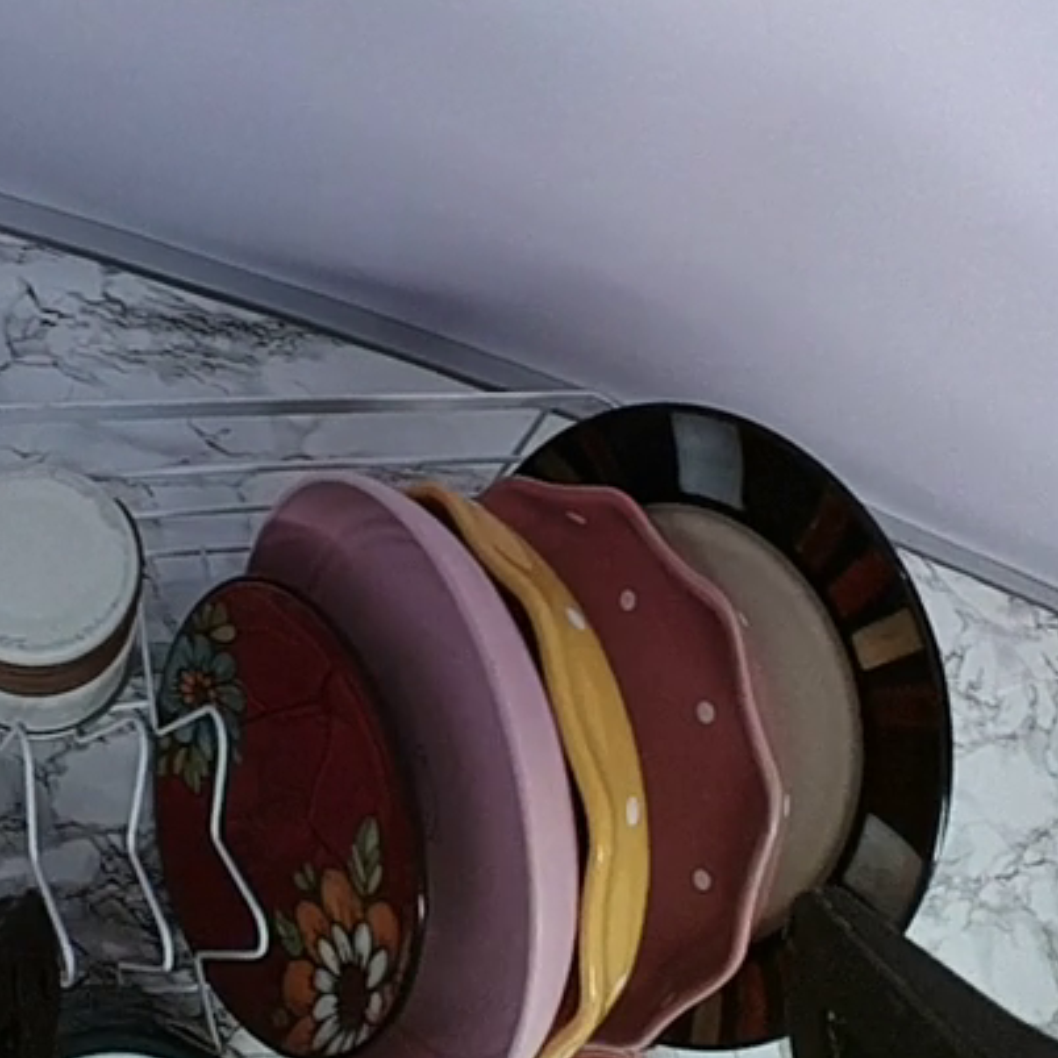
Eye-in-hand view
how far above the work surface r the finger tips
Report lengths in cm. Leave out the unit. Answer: 26.6
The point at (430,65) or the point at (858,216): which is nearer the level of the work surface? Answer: point at (430,65)
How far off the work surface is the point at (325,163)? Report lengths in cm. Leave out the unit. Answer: 7.9
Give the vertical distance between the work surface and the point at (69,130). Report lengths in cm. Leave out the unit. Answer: 4.7
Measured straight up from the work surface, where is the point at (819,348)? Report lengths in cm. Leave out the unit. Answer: 9.4
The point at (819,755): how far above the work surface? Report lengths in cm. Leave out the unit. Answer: 18.1
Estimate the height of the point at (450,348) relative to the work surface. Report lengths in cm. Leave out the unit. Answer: 0.0
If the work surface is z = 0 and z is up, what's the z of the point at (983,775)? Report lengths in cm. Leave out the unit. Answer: 0.0
